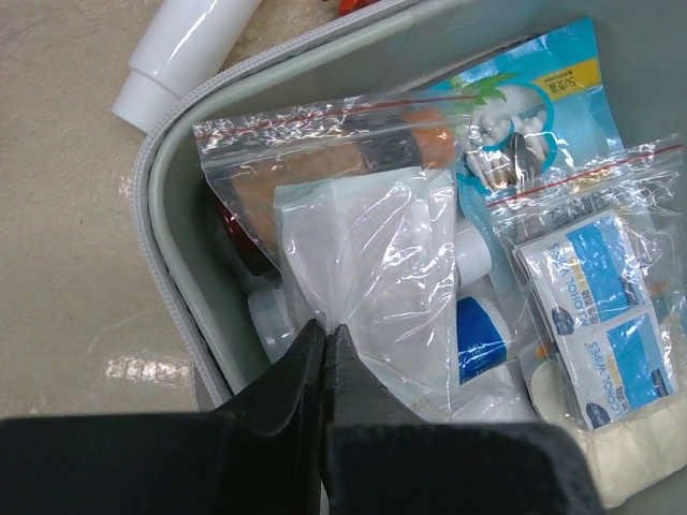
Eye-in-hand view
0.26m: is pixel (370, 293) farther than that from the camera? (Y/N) N
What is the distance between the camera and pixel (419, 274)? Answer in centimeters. Depth: 15.0cm.
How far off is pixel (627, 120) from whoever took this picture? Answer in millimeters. 205mm or so.
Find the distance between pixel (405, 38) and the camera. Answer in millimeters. Estimated at 141mm.
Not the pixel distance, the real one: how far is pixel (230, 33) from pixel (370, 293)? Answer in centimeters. About 12.9cm.
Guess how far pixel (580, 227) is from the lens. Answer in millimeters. Depth: 193mm.
